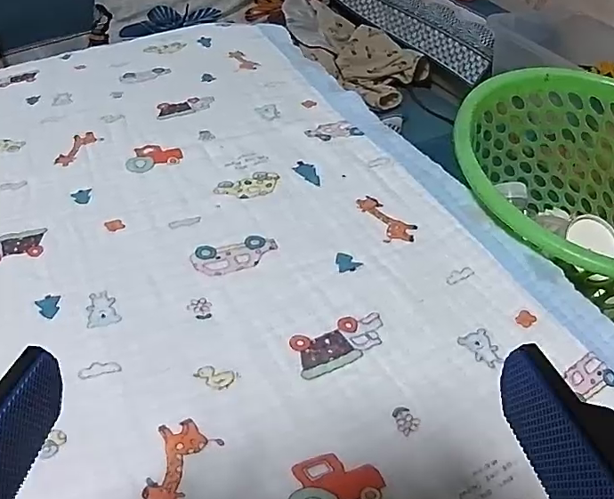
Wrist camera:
pixel (607, 447) compared to pixel (556, 268), nearer: pixel (607, 447)
farthest of pixel (380, 89) and pixel (285, 208): pixel (380, 89)
Distance (pixel (121, 190), pixel (380, 89)): 85 cm
camera range to pixel (482, 434): 26 cm
3D dist pixel (482, 434) to pixel (285, 208): 20 cm
depth of pixel (121, 190): 38 cm
